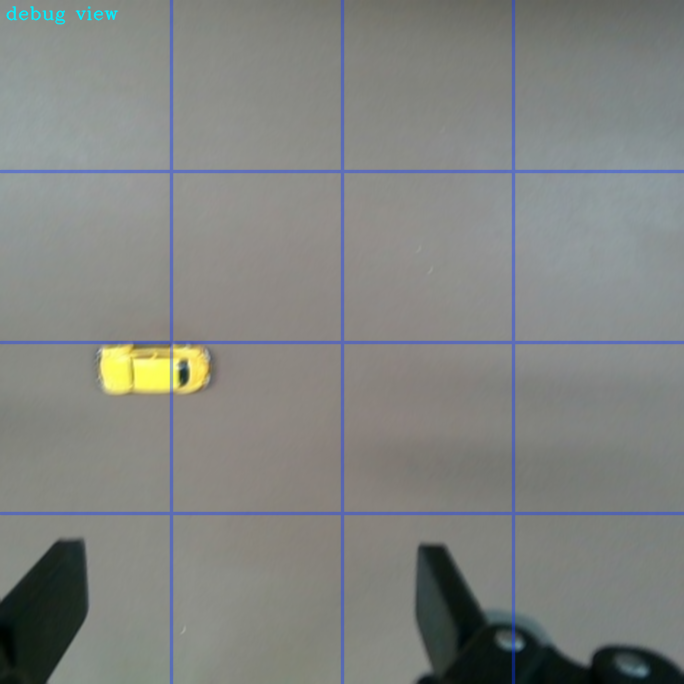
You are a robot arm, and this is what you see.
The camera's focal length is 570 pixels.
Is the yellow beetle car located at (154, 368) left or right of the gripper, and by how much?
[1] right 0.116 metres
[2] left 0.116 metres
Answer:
2
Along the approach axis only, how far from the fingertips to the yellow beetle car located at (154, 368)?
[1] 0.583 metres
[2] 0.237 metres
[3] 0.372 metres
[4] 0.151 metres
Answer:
3
